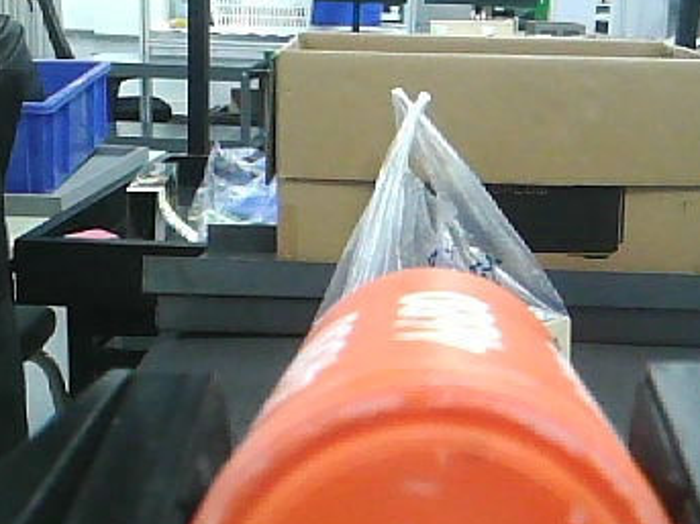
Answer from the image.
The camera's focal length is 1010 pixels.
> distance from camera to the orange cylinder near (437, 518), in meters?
0.079 meters
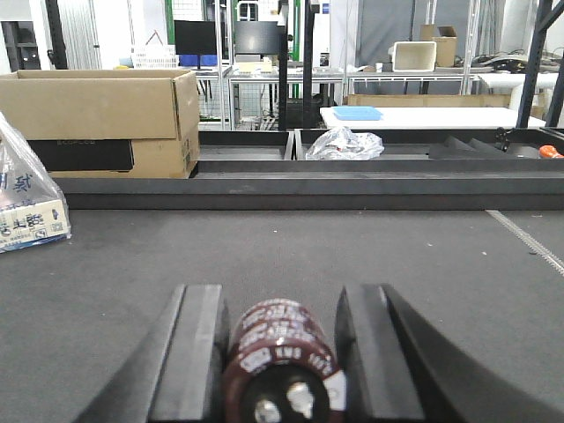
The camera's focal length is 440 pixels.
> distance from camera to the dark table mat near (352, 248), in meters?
0.797 meters
